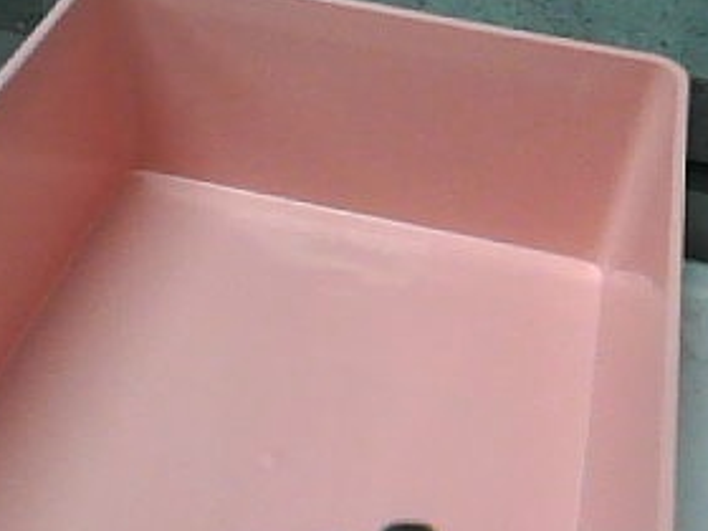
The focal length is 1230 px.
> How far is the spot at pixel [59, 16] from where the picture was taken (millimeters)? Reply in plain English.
The spot at pixel [59, 16] appears at a camera distance of 460mm.
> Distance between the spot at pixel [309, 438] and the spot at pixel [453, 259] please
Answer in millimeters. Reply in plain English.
As the crow flies, the spot at pixel [309, 438] to the spot at pixel [453, 259] is 121mm.
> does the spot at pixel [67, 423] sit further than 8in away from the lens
yes
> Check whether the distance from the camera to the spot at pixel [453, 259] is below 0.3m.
no
